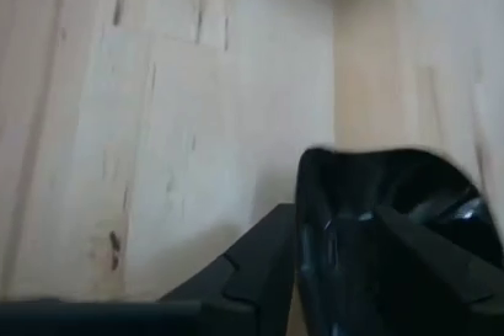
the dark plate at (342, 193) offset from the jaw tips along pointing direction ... 2 centimetres
